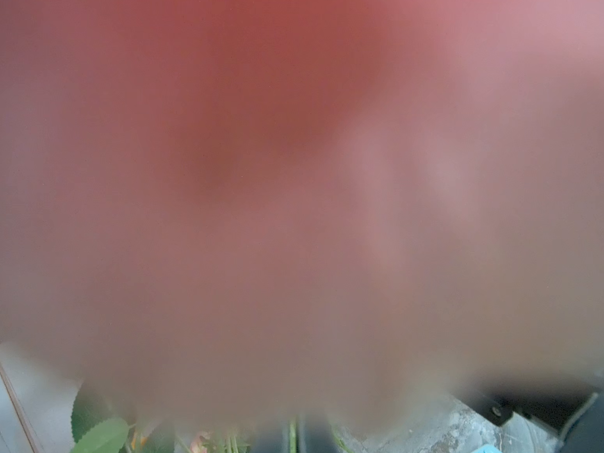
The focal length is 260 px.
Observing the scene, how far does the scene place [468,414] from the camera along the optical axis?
52.9 centimetres

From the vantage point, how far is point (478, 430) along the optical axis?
501 mm

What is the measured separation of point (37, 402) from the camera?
405 millimetres

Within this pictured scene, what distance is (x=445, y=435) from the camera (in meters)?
0.500

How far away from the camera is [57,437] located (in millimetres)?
425

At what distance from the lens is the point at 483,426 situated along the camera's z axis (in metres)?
0.506

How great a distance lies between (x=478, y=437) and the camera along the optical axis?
49.0cm

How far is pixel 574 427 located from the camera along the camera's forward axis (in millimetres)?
174

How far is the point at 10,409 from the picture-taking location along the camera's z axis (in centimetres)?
38.1
